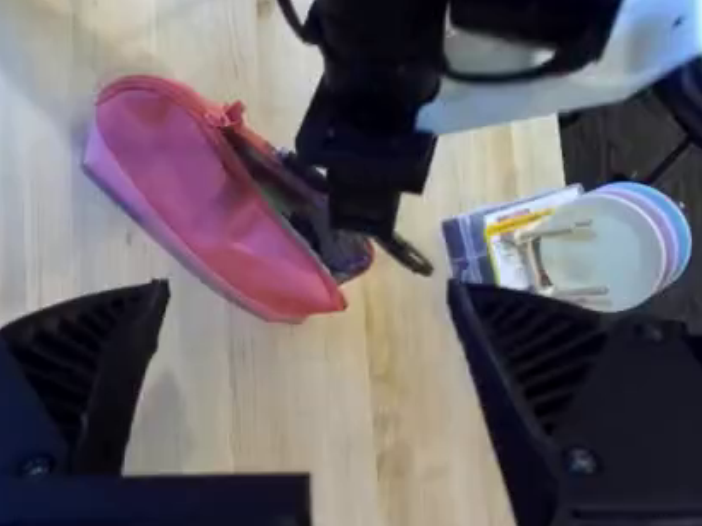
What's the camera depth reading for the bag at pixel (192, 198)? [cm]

42.6 centimeters.

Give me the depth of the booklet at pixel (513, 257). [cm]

64.2 centimeters.

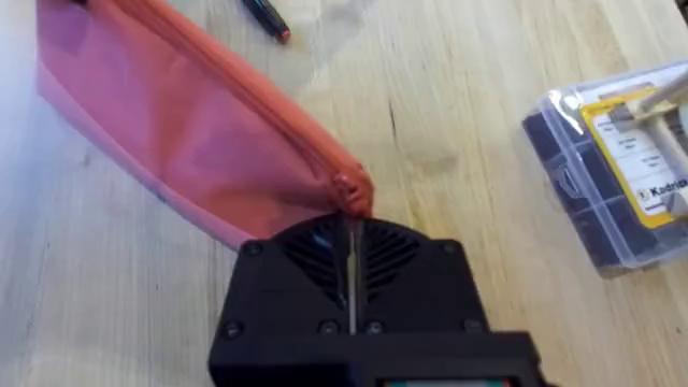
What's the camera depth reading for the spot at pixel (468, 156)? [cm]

30.0 centimeters.

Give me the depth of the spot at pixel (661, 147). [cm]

27.9 centimeters.

